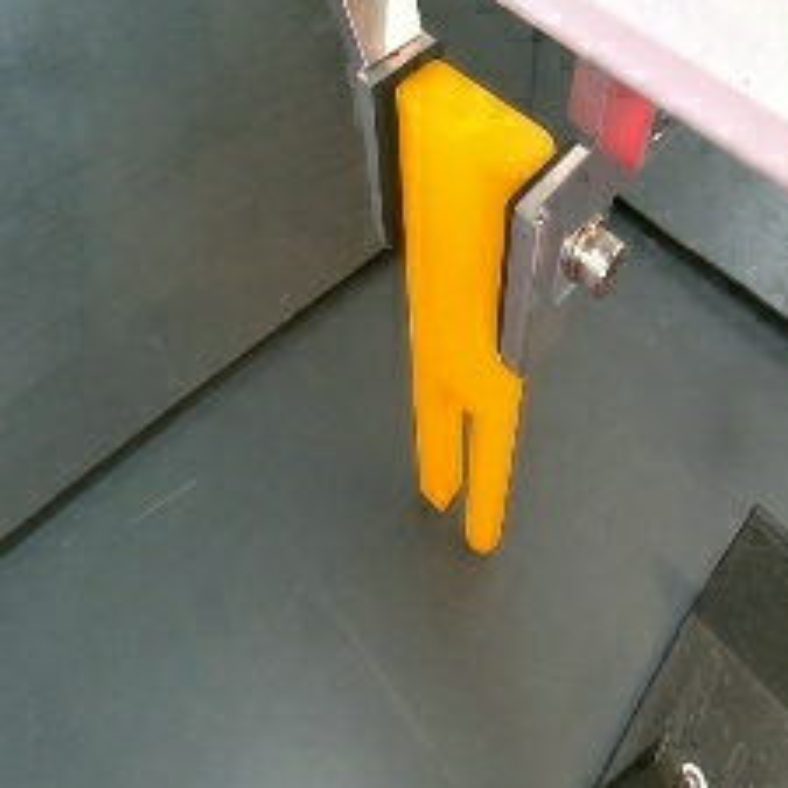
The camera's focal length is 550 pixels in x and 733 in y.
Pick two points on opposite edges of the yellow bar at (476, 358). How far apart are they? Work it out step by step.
Actual size ≈ 14.4 cm
Edge pixels: (476, 89), (476, 548)
Size in the image = 548 - 89 = 459 px
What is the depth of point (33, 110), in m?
0.222
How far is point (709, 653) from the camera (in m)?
0.210
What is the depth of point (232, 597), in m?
0.220
